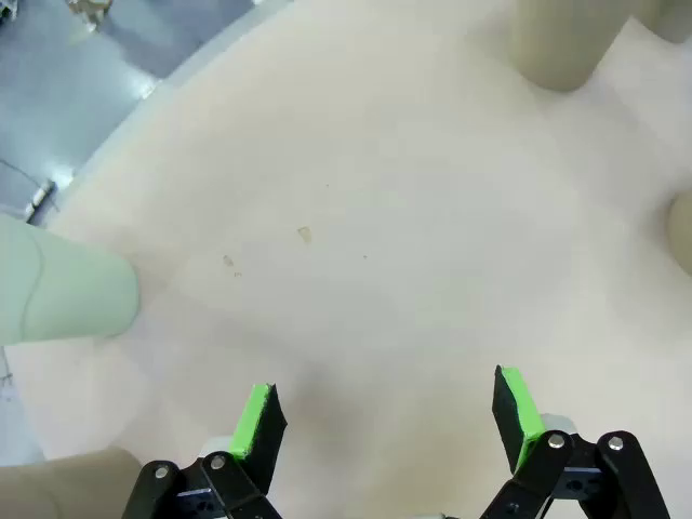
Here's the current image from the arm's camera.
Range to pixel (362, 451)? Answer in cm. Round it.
22cm, roughly.
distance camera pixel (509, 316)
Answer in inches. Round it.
Its depth is about 8in.
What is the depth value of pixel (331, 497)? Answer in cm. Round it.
Maybe 22cm.
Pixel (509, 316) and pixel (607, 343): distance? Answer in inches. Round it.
Around 3in, point to point.
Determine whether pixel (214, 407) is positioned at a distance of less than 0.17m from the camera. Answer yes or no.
no
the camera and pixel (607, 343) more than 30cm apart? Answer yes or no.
no
